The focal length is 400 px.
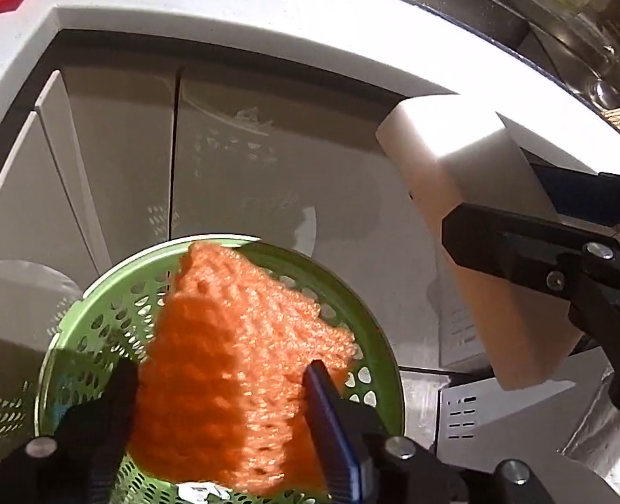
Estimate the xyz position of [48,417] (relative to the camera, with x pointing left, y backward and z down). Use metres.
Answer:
(0.168, -0.208, 0.110)

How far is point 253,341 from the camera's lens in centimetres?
10.0

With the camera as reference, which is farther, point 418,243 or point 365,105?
point 418,243

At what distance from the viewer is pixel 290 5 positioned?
0.202 metres

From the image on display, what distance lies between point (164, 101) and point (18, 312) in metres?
0.172

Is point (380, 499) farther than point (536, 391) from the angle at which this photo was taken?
No

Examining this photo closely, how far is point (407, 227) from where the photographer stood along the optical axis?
1.243 ft

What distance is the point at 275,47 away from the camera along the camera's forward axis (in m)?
0.196

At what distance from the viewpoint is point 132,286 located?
0.279 meters

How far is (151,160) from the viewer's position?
30.2 cm

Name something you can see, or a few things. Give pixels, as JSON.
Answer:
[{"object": "orange net", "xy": [233, 366]}]

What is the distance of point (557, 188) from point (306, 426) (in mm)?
133

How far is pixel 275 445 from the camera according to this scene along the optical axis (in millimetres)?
94

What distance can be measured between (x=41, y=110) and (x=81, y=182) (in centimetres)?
11.9

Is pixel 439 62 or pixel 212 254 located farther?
pixel 439 62

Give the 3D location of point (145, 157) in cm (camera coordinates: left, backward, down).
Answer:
(12.8, -29.8, -7.7)

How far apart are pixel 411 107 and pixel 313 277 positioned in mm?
200

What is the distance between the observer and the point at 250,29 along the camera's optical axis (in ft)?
0.610
